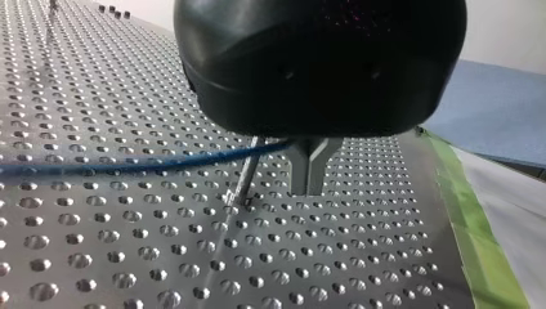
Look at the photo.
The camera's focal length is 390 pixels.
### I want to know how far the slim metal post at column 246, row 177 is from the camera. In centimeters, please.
From the lens, the slim metal post at column 246, row 177 is about 24.0 cm away.

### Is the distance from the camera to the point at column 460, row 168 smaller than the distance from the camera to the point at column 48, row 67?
no

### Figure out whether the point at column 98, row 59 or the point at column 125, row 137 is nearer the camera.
Between the point at column 125, row 137 and the point at column 98, row 59, the one closer to the camera is the point at column 125, row 137.

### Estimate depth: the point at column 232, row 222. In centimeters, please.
The camera depth at the point at column 232, row 222 is 22.0 cm.

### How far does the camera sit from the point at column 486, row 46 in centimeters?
From the look of it, the point at column 486, row 46 is 117.8 cm from the camera.

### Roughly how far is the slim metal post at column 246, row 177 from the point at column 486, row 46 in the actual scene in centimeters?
distance from the slim metal post at column 246, row 177 to the point at column 486, row 46 is roughly 119.5 cm

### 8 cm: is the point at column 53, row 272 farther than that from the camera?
yes

